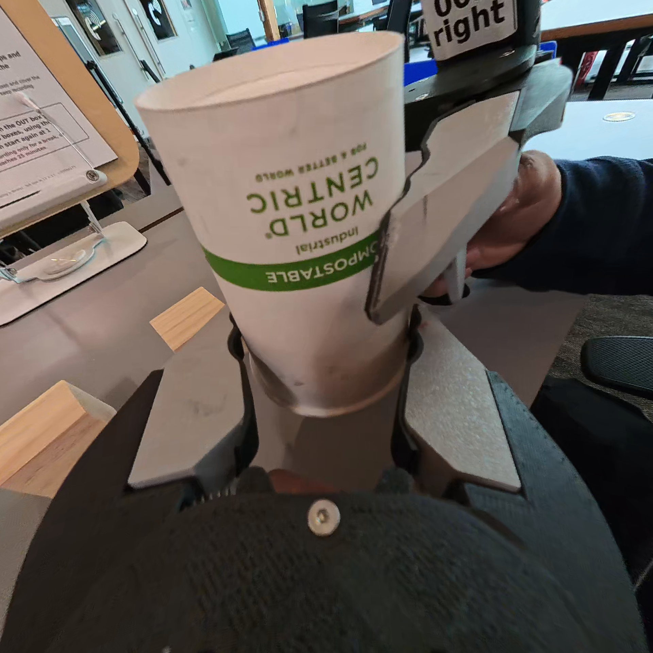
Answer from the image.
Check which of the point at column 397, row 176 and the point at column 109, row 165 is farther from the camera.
The point at column 109, row 165.
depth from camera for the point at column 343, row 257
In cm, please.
7.1 centimetres.
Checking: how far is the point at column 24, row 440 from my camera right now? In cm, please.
17.0 centimetres.
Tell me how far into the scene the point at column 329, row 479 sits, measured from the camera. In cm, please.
16.8 centimetres.
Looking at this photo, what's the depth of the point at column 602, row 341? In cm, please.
34.8 centimetres.
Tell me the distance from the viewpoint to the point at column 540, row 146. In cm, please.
39.1 centimetres.
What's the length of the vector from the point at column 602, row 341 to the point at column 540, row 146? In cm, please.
28.3 centimetres.
